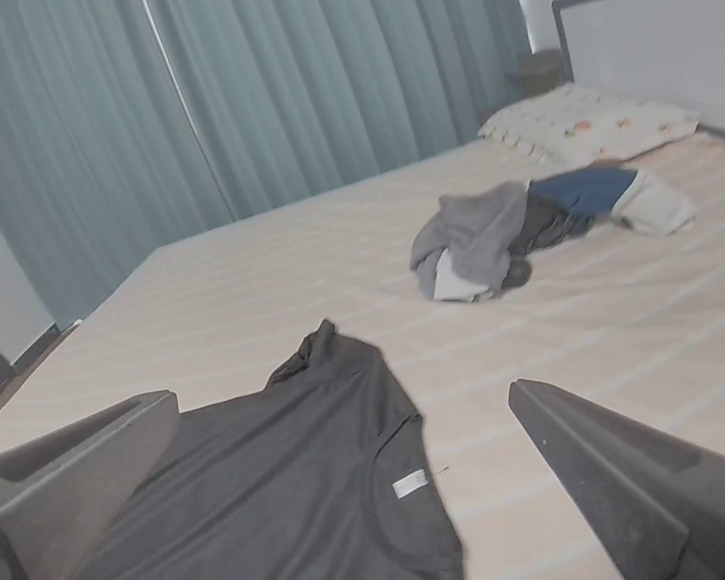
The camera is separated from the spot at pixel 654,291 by 18.3 in.
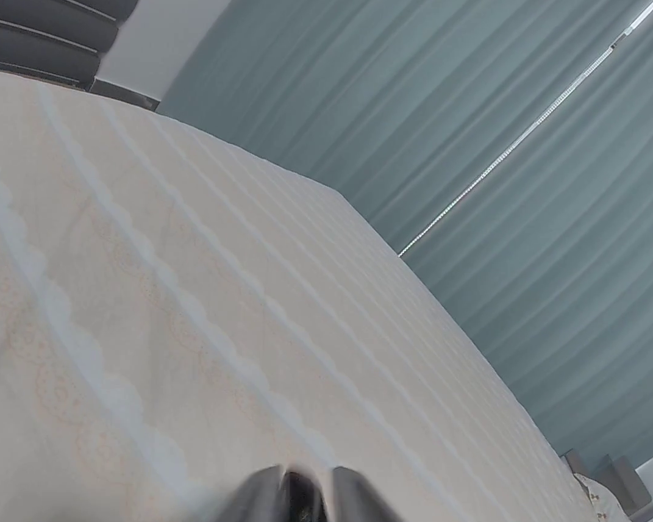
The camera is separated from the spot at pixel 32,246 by 4.7 in.
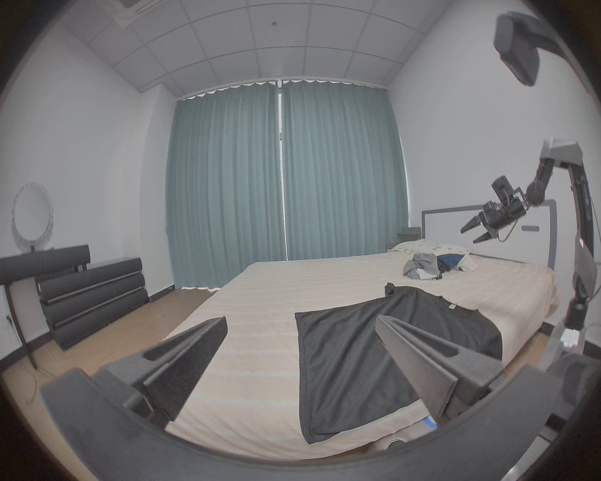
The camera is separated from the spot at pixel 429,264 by 30.0 in.
